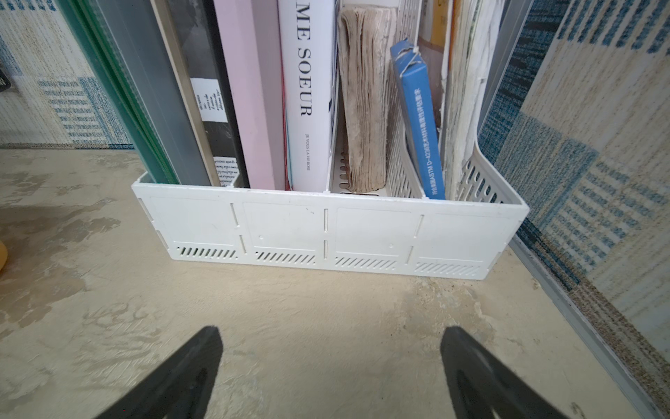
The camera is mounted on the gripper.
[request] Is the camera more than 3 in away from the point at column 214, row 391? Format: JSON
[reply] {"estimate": true}
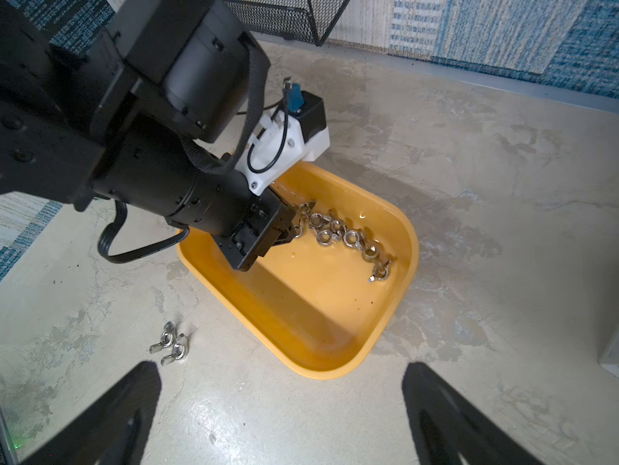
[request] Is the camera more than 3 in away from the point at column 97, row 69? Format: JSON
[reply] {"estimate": true}
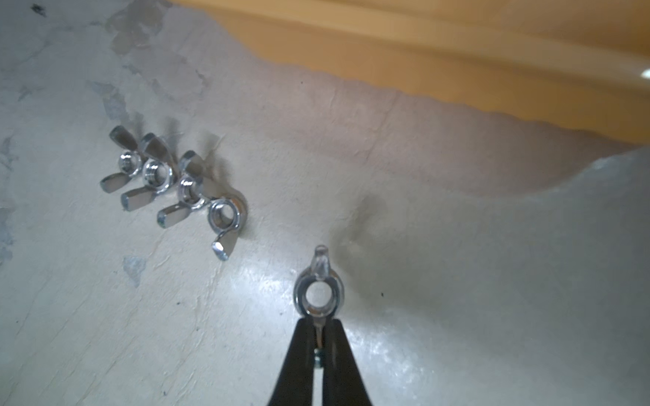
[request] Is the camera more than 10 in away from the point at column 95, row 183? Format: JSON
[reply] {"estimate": false}
